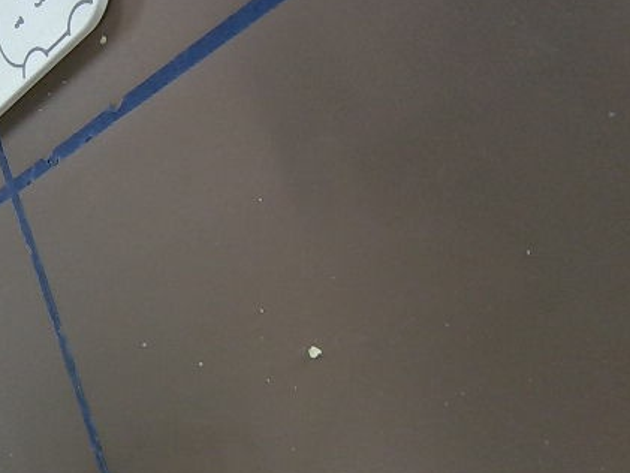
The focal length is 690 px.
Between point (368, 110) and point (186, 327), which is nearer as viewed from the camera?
point (368, 110)

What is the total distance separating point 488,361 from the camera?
0.944ft

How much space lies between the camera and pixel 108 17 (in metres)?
0.377

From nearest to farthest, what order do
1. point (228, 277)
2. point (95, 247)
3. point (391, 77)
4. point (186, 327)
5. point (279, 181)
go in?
point (391, 77) → point (279, 181) → point (228, 277) → point (186, 327) → point (95, 247)

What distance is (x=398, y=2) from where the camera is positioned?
27.9 centimetres

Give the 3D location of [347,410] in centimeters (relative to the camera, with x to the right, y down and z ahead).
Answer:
(1.5, 8.2, 33.3)

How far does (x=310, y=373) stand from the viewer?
1.121ft

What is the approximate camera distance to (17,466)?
52.7cm

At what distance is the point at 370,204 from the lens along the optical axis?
304mm

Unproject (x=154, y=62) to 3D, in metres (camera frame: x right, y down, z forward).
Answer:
(-0.086, -0.094, 0.362)

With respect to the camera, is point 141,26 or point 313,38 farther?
point 141,26

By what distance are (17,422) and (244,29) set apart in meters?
0.364

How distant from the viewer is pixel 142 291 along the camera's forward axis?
0.403 m

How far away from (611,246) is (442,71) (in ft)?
0.294

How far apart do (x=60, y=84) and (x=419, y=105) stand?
0.242m

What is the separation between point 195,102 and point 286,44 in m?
0.065

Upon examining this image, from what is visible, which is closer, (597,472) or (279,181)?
(597,472)

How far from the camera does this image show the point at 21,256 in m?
0.472

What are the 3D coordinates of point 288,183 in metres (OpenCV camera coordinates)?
(-0.013, -0.025, 0.327)

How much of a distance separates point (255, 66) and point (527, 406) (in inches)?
7.46

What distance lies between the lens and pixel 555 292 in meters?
0.267

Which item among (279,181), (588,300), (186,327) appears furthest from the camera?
(186,327)

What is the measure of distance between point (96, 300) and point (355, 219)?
0.667 feet
